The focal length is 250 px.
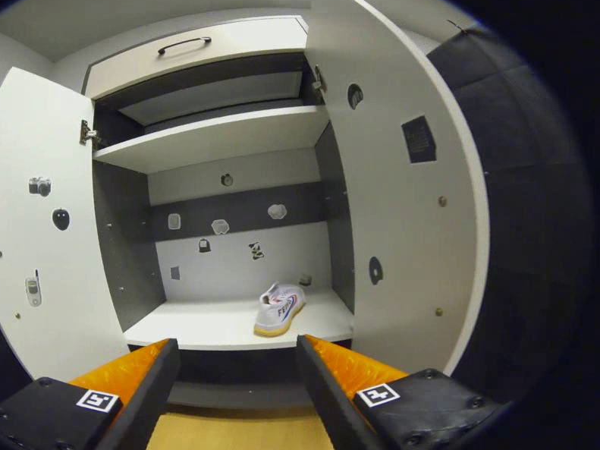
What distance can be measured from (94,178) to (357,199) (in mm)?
487

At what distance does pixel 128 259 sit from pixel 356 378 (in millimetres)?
559

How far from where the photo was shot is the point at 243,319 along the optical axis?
0.493 metres

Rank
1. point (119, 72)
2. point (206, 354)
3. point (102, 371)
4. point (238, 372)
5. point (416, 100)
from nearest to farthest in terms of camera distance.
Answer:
point (102, 371) < point (416, 100) < point (119, 72) < point (238, 372) < point (206, 354)

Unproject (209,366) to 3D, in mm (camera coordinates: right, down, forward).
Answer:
(-215, 435, 522)

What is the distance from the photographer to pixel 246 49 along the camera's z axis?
0.360m

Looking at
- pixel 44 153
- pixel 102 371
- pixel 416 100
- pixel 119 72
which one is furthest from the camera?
pixel 119 72

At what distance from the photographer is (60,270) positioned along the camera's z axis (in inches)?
8.83

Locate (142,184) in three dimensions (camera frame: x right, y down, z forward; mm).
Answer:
(-435, -138, 572)

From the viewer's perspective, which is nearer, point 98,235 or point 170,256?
point 98,235

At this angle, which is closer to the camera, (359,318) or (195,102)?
(359,318)

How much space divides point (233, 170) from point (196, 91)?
0.894ft

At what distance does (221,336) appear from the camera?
40.9 centimetres

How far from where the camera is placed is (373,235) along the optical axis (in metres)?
0.318

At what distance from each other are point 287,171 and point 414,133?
0.519 meters

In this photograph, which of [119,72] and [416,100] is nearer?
[416,100]

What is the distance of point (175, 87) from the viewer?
0.416 meters

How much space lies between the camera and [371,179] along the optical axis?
0.972ft

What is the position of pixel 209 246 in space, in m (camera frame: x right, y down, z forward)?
(-0.253, 0.069, 0.652)

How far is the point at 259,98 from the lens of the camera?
600 millimetres

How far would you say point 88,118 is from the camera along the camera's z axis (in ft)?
0.995

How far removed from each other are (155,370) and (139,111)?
2.229ft

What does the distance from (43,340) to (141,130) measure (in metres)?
0.683
